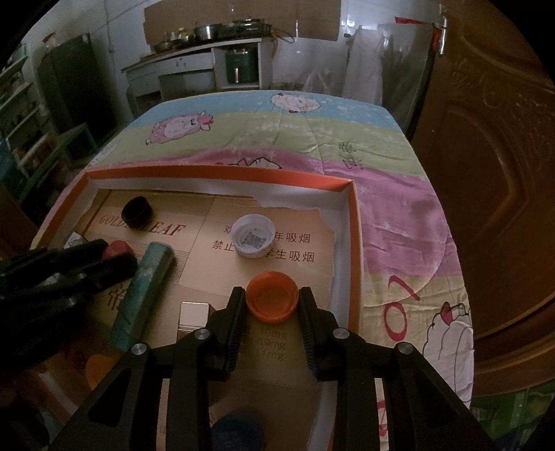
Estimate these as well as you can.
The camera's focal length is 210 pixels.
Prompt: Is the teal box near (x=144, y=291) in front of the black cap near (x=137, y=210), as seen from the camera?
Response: Yes

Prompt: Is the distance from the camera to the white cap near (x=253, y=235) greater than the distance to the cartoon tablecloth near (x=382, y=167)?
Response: No

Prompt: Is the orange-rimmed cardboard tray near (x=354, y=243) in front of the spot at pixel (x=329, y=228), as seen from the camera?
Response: Yes

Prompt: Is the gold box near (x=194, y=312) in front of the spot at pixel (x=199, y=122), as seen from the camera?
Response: Yes

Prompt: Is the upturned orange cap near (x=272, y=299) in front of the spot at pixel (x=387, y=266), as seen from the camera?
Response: Yes

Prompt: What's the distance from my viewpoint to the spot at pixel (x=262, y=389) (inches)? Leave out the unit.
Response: 3.8

